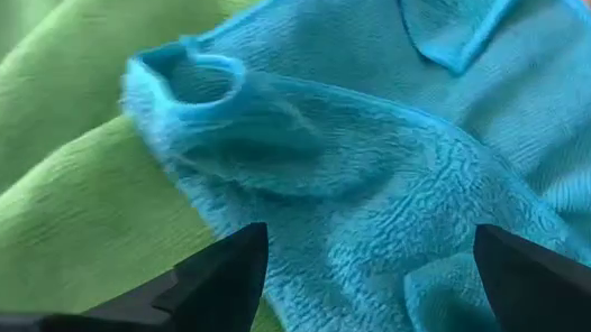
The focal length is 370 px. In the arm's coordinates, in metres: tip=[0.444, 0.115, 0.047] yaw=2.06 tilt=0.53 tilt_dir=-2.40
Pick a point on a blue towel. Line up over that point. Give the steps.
Blue towel: at (432, 187)
Spot straight below the gripper: (379, 242)
Error right in the picture ≈ 0.019 m
Error up in the picture ≈ 0.018 m
Picture right, in the arm's axes = (cos(yaw), sin(yaw)) = (cos(2.06), sin(2.06)) = (-0.470, 0.883)
Picture up, in the arm's axes = (-sin(yaw), cos(yaw)) = (-0.883, -0.470)
Move = error right × picture right + error up × picture up = 0.019 × (-0.470, 0.883) + 0.018 × (-0.883, -0.470) = (-0.025, 0.008) m
Goal = tip + move = (0.444, 0.115) + (-0.025, 0.008) = (0.419, 0.123) m
Length of the move = √((-0.025)² + 0.008²) = 0.026 m
Lined up before moving (within 0.02 m)? 0.026 ≥ 0.02, so no
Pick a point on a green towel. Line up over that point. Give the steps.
Green towel: at (58, 199)
Spot straight below the gripper: (379, 242)
Error right in the picture ≈ -0.093 m
Error up in the picture ≈ 0.012 m
Picture right, in the arm's axes = (cos(yaw), sin(yaw)) = (cos(2.06), sin(2.06)) = (-0.470, 0.883)
Picture up, in the arm's axes = (-sin(yaw), cos(yaw)) = (-0.883, -0.470)
Move = error right × picture right + error up × picture up = -0.093 × (-0.470, 0.883) + 0.012 × (-0.883, -0.470) = (0.033, -0.088) m
Goal = tip + move = (0.444, 0.115) + (0.033, -0.088) = (0.477, 0.027) m
Length of the move = √(0.033² + (-0.088)²) = 0.094 m
Lined up before moving (within 0.02 m)? 0.094 ≥ 0.02, so no
